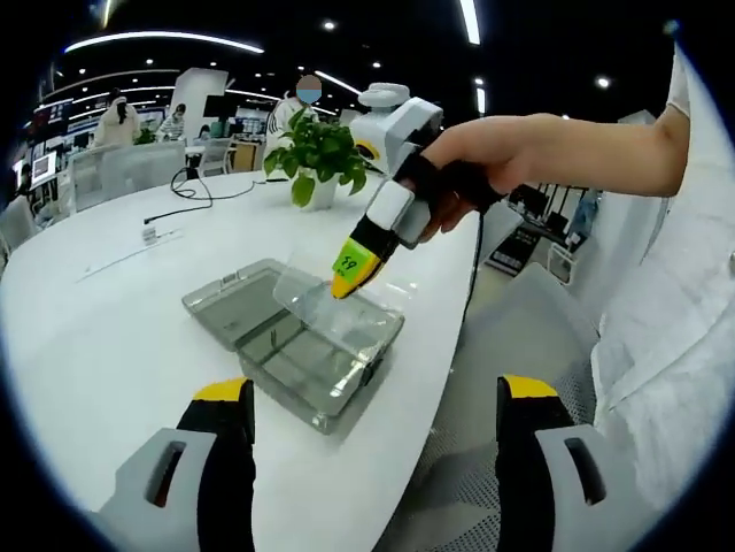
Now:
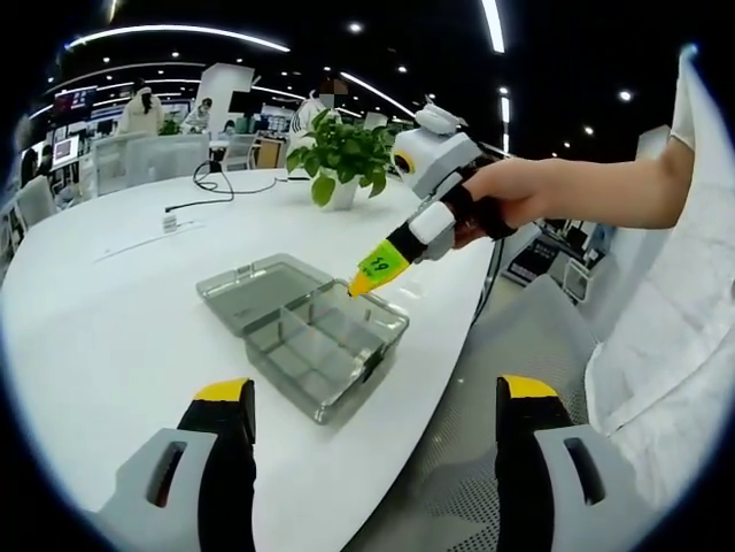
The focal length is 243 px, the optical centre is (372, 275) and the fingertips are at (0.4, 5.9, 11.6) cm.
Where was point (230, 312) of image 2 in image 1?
[219, 325]
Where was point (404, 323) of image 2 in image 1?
[399, 321]
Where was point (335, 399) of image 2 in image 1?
[340, 409]
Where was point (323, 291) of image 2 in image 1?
[313, 295]
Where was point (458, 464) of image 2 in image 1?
[461, 452]
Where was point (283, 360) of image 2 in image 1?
[279, 370]
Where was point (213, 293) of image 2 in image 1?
[199, 306]
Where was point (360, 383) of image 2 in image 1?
[361, 387]
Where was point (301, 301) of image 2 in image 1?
[292, 307]
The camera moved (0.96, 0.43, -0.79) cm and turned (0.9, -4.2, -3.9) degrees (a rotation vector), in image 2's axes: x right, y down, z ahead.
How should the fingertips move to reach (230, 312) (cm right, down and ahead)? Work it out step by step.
Match in image 1: (219, 325)
Lens distortion: too large to triangulate
Depth ≈ 24.6 cm
Right of the camera ≈ -16.7 cm
Down from the camera ≈ 4.3 cm
From the fingertips = (right, down, depth) − fingertips = (-16.7, 4.3, 24.6) − (0.4, 5.9, 11.6) = (-17.1, -1.6, 13.0) cm
Would the fingertips close on that exact spot? no
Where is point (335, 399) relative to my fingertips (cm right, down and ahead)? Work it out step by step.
Match in image 1: (340, 409)
Lens distortion: too large to triangulate
Depth ≈ 17.8 cm
Right of the camera ≈ -3.0 cm
Down from the camera ≈ 10.2 cm
From the fingertips = (right, down, depth) − fingertips = (-3.0, 10.2, 17.8) − (0.4, 5.9, 11.6) = (-3.4, 4.3, 6.2) cm
Would the fingertips close on that exact spot? no
